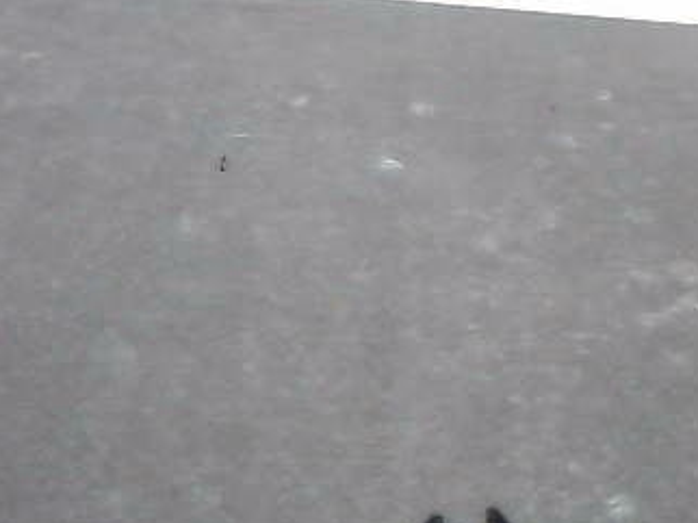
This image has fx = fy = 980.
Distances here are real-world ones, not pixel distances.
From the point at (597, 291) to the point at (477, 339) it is 6 centimetres.
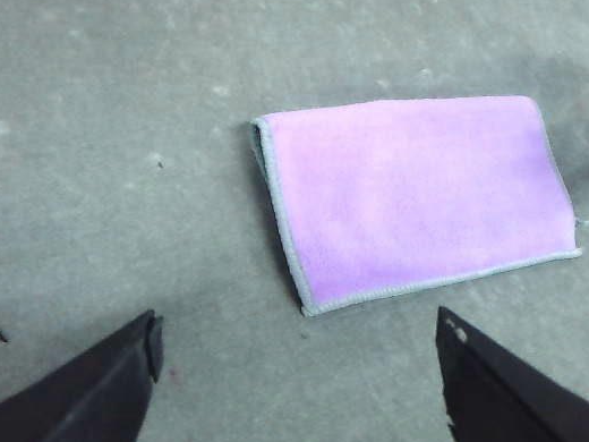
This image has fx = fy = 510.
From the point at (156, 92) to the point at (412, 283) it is 19 centimetres.
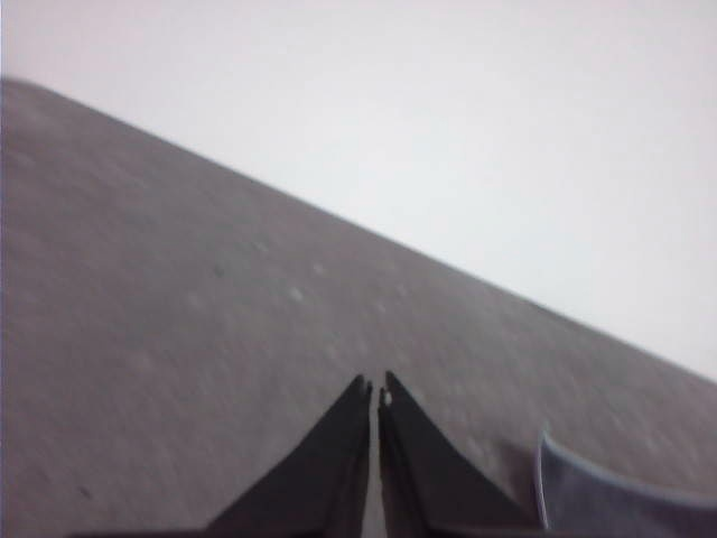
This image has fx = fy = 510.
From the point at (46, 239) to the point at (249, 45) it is 37 centimetres.
